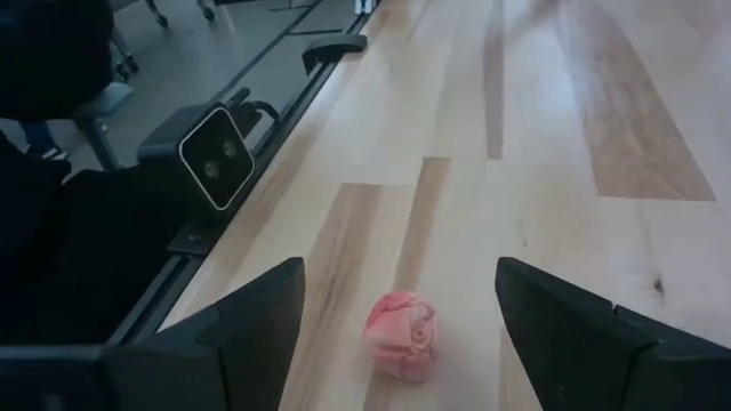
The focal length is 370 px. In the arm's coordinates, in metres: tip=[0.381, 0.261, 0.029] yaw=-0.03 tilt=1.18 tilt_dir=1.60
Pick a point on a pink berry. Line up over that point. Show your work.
Pink berry: pixel (401, 335)
Going straight down, the gripper lands at: (408, 308)
Gap right in the picture ≈ -0.003 m
Gap up in the picture ≈ -0.009 m
Picture right, in the arm's axes = (cos(yaw), sin(yaw)) = (cos(-0.03), sin(-0.03)) = (1.000, -0.030)
Picture up, in the arm's axes = (-sin(yaw), cos(yaw)) = (0.030, 1.000)
Move = gap right · picture right + gap up · picture up = -0.003 · (1.000, -0.030) + (-0.009) · (0.030, 1.000) = (-0.003, -0.009) m
New position = tip + move = (0.381, 0.261) + (-0.003, -0.009) = (0.378, 0.252) m
Length of the move = √((-0.003)² + (-0.009)²) = 0.009 m
Lined up before moving (within 0.02 m)? 0.009 < 0.02, so yes
